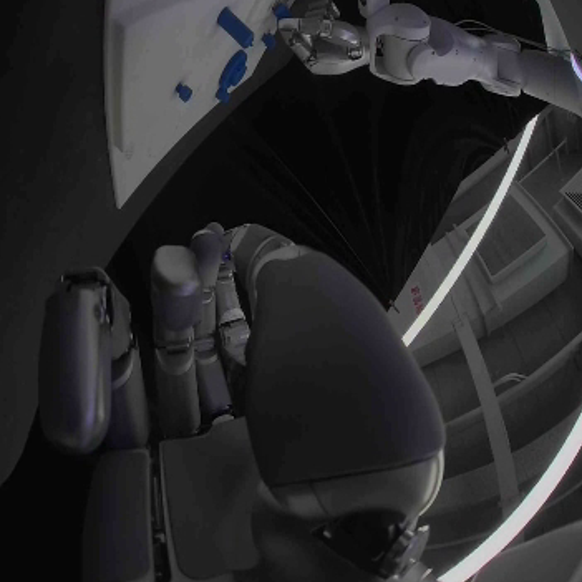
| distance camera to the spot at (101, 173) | 16.1 cm. |
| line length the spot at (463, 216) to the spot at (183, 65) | 284.3 cm. |
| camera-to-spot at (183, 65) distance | 14.8 cm. |
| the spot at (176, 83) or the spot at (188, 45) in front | The spot at (188, 45). |
